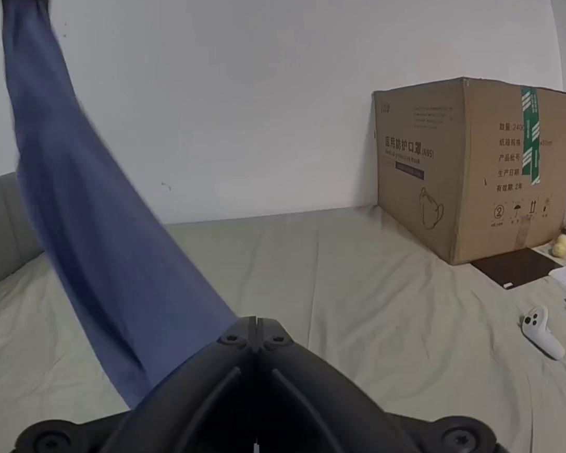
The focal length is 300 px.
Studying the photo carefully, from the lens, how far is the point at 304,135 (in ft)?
3.90

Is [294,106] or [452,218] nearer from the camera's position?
[452,218]

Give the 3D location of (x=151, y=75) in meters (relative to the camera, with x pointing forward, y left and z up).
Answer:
(1.028, 0.532, 0.617)

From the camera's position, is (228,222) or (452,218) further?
(228,222)

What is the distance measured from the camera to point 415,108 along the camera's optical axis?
84.7 centimetres

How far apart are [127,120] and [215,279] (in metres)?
0.82

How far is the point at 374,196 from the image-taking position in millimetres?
1314

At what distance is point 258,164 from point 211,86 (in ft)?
1.24

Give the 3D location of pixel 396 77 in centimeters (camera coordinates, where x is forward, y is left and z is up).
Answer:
(112.6, -50.8, 63.0)

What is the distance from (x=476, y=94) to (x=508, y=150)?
0.631 ft

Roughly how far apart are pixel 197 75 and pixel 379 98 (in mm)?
756

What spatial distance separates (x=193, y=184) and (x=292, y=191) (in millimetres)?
426

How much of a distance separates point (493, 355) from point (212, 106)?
3.926ft

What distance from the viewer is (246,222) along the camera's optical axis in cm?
119.6

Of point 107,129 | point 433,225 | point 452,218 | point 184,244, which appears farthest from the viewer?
point 107,129

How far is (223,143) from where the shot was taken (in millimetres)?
1166

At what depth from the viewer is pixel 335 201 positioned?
51.30 inches

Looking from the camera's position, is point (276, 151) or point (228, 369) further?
point (276, 151)

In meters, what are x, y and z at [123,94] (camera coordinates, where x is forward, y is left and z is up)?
(1.040, 0.668, 0.551)

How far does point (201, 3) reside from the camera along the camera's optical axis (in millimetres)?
941

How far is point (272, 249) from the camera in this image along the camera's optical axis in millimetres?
929

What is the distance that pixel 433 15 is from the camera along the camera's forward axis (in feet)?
3.37

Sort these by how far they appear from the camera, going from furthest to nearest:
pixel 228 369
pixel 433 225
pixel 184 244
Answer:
pixel 184 244, pixel 433 225, pixel 228 369
